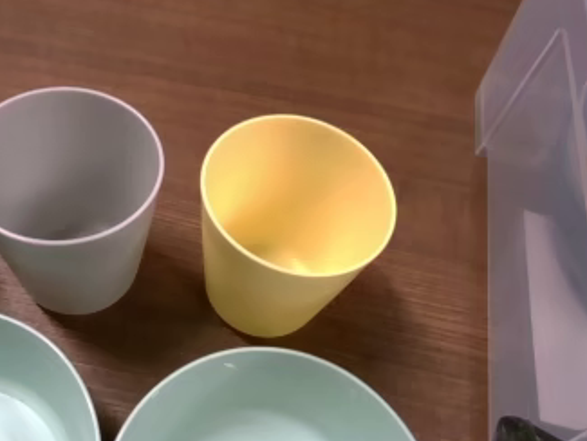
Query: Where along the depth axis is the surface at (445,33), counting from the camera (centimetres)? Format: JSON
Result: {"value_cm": 45.0}
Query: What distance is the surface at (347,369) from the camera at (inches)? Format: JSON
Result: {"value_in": 11.1}
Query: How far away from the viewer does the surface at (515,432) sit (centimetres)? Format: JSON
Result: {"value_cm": 9.2}
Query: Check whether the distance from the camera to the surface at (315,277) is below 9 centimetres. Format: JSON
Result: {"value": false}
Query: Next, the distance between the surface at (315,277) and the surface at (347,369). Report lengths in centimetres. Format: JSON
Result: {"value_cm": 9.0}
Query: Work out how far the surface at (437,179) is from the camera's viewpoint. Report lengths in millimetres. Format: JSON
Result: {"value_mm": 365}
